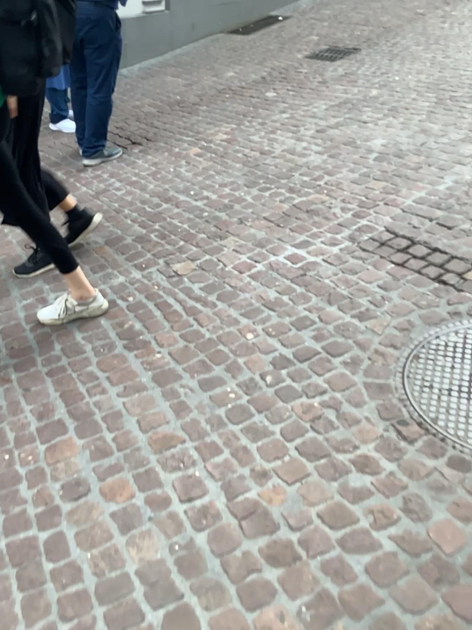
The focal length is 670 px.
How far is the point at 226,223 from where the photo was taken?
3.48 meters

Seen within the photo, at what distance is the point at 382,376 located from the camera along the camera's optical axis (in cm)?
232

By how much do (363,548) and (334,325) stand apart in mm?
1035

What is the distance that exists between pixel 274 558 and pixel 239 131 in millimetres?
3652

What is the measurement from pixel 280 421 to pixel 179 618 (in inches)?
28.9

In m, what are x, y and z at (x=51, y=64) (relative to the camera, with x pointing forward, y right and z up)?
(2.14, -0.59, 0.80)

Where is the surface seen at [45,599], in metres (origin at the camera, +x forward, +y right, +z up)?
(1.66, -0.47, -0.70)

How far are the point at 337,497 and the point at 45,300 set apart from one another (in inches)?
62.5

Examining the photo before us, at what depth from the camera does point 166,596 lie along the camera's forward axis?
5.38 ft

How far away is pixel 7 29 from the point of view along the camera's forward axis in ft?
6.64

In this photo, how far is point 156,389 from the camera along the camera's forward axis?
2350 millimetres

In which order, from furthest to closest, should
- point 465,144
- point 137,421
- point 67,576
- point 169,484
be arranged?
point 465,144, point 137,421, point 169,484, point 67,576

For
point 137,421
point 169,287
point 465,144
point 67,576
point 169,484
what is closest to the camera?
point 67,576

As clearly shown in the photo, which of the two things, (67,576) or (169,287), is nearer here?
(67,576)

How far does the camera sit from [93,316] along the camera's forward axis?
2.76 meters

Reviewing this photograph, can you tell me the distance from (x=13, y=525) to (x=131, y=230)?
1.95 meters

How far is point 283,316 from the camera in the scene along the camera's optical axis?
2677 mm

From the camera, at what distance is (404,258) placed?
2.99m

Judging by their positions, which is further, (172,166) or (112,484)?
(172,166)

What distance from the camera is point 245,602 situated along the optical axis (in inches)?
63.5

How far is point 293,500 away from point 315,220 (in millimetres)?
1845

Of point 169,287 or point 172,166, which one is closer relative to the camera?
point 169,287

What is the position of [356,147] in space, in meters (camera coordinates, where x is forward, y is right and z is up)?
(4.26, 0.77, 1.07)
